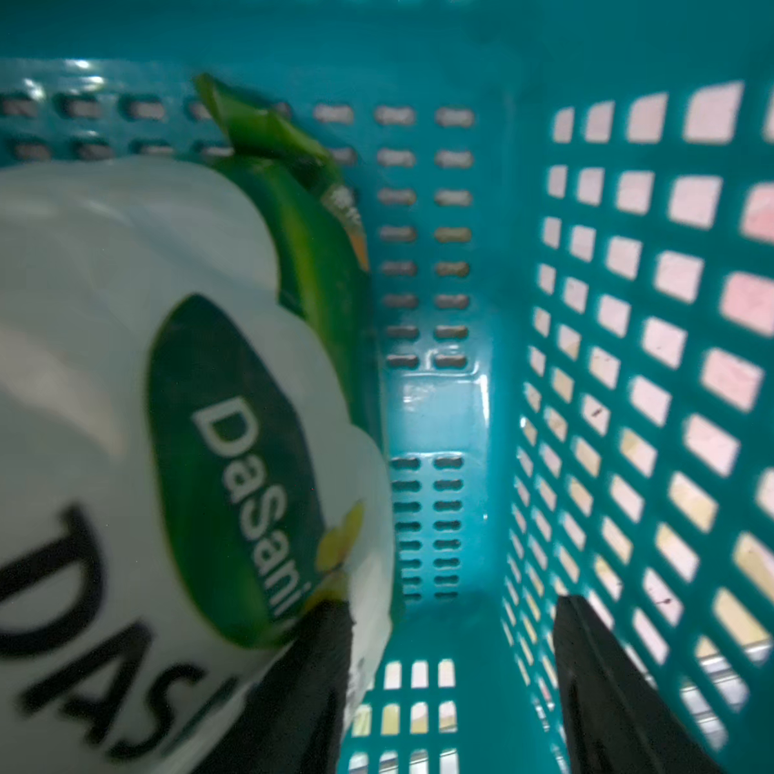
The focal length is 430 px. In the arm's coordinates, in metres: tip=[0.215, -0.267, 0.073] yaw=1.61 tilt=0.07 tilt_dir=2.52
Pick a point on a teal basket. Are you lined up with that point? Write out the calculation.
Teal basket: pixel (444, 408)
Spot straight below the gripper: (443, 407)
Offset right in the picture ≈ 0.000 m
Offset up in the picture ≈ -0.001 m
Picture right, in the arm's axes = (cos(yaw), sin(yaw)) = (cos(1.61), sin(1.61)) = (-0.039, 0.999)
Picture up, in the arm's axes = (-sin(yaw), cos(yaw)) = (-0.999, -0.039)
Move = offset right · picture right + offset up · picture up = 0.000 · (-0.039, 0.999) + (-0.001) · (-0.999, -0.039) = (0.001, 0.000) m
Goal = tip + move = (0.215, -0.267) + (0.001, 0.000) = (0.216, -0.267) m
Distance to move = √(0.001² + 0.000²) = 0.001 m
Lined up (within 0.02 m)? 0.001 < 0.02, so yes
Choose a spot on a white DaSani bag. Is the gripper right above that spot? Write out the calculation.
White DaSani bag: pixel (42, 403)
Spot straight below the gripper: (443, 407)
Offset right in the picture ≈ -0.050 m
Offset up in the picture ≈ 0.062 m
Picture right, in the arm's axes = (cos(yaw), sin(yaw)) = (cos(1.61), sin(1.61)) = (-0.039, 0.999)
Picture up, in the arm's axes = (-sin(yaw), cos(yaw)) = (-0.999, -0.039)
Move = offset right · picture right + offset up · picture up = -0.050 · (-0.039, 0.999) + 0.062 · (-0.999, -0.039) = (-0.060, -0.052) m
Goal = tip + move = (0.215, -0.267) + (-0.060, -0.052) = (0.155, -0.319) m
Distance to move = √((-0.060)² + (-0.052)²) = 0.079 m
Lined up (within 0.02 m)? 0.079 ≥ 0.02, so no
